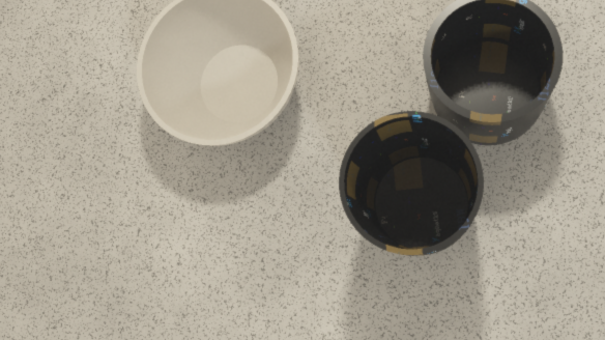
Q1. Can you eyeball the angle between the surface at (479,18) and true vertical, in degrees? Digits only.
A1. 1

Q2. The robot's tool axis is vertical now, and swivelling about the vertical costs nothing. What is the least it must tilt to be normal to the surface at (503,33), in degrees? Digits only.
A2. 88

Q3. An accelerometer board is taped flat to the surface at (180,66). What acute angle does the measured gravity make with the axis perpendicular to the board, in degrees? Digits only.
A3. 62

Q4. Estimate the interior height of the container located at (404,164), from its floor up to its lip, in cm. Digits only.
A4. 9.4

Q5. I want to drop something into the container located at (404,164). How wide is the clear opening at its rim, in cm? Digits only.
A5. 6.2

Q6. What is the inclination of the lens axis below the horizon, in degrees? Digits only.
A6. 75

